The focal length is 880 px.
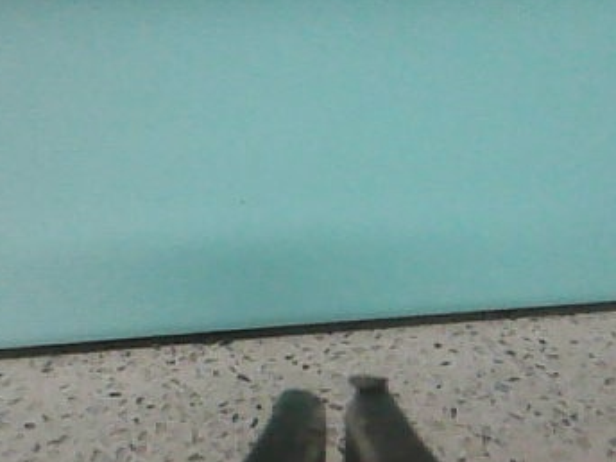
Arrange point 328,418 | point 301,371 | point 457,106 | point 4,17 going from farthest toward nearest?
point 301,371 > point 457,106 > point 4,17 > point 328,418

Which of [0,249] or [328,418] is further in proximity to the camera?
[0,249]

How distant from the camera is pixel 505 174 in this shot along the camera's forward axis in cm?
18.1

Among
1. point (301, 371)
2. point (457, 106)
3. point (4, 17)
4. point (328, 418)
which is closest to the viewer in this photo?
point (328, 418)

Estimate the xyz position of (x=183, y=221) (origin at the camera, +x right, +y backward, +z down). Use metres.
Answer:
(-0.025, -0.177, -0.002)

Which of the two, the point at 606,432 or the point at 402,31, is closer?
the point at 402,31

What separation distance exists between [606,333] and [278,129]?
9.8 centimetres

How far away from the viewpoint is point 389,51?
0.160m

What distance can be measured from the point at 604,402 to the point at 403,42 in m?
0.091

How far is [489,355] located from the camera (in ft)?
0.662

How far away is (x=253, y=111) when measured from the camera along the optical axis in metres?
0.163

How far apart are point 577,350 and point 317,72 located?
94 millimetres

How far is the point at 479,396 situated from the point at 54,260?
0.308 ft

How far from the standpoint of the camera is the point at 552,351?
203 mm

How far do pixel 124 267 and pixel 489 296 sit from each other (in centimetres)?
8.3

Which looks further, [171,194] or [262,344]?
[262,344]

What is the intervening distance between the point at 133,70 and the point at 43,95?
1.6cm

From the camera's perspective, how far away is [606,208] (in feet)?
0.626

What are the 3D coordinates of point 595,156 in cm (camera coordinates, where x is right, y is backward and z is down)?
(5.9, -18.1, -1.5)

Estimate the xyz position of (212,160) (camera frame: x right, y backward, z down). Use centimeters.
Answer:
(-1.8, -16.8, -1.3)

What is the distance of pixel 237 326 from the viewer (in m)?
0.200

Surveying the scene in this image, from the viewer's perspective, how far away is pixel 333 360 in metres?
0.199

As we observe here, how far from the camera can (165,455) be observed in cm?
17.6
